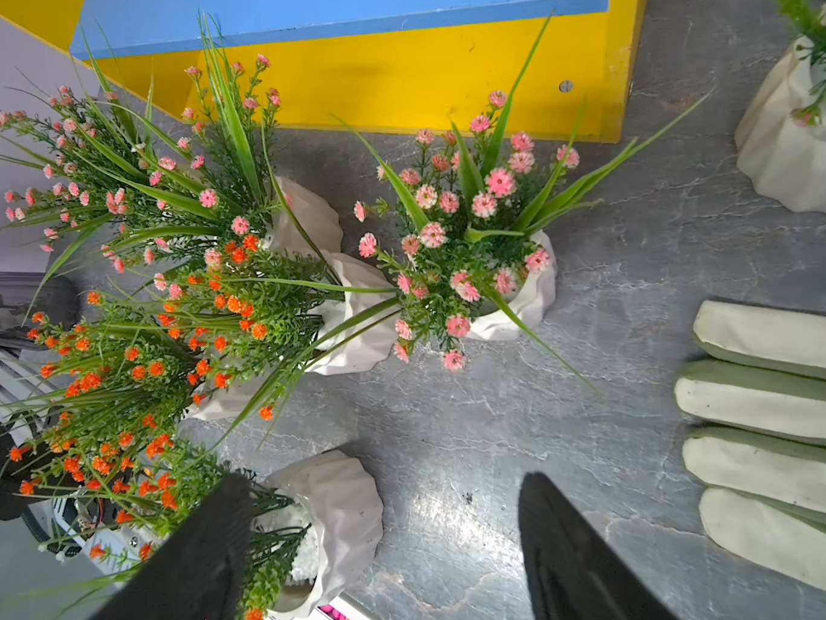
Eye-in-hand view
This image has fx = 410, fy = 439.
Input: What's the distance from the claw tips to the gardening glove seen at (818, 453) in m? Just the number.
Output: 0.267
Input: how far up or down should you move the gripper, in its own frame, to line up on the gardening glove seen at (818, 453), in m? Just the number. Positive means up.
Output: -0.092
